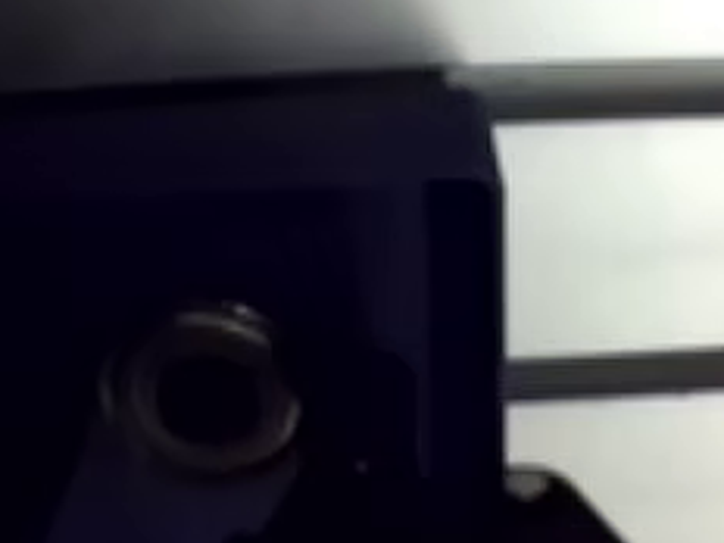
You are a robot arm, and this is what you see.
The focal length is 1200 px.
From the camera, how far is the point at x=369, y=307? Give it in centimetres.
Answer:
17.9 centimetres.
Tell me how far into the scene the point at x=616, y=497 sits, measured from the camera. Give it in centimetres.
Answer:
20.6 centimetres.
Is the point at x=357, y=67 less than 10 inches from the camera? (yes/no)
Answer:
Yes.
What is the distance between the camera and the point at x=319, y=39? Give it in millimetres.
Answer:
165 millimetres.
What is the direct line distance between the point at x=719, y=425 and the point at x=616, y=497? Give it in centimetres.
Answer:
2.3 centimetres.
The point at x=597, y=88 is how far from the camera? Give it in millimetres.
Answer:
173 millimetres.
